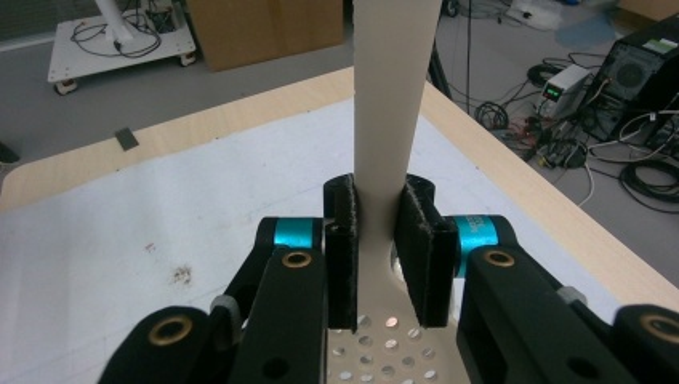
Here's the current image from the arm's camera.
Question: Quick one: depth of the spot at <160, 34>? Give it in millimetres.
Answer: It's roughly 1851 millimetres from the lens.

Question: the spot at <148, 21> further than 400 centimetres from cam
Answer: no

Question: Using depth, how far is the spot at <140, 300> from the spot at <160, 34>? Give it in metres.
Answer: Straight line: 1.963 metres.

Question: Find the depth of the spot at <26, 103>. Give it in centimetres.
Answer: About 162.6 centimetres.

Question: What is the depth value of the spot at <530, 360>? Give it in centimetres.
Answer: 4.6 centimetres, roughly.

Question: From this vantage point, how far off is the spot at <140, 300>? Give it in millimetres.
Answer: 311 millimetres, roughly.

